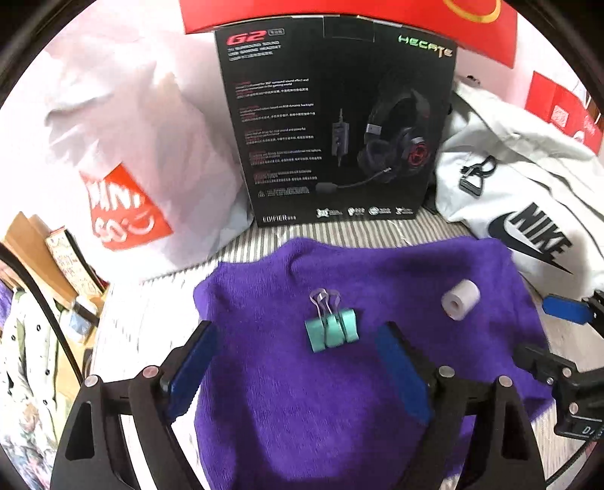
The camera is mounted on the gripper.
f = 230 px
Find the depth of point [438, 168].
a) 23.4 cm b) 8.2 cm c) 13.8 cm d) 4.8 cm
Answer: a) 23.4 cm
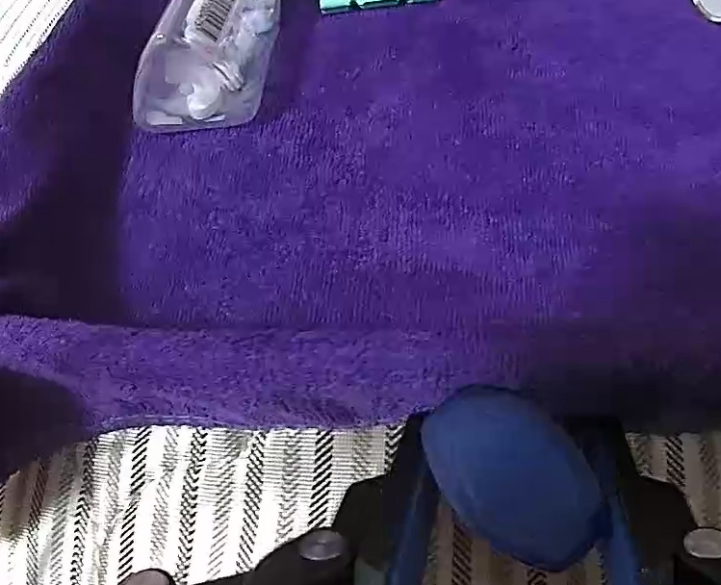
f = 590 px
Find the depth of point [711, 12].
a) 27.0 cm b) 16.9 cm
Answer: b) 16.9 cm
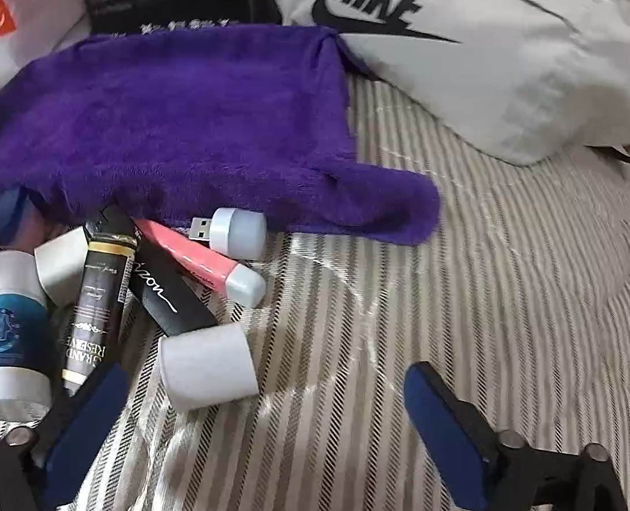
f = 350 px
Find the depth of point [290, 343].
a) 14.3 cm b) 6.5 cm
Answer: a) 14.3 cm
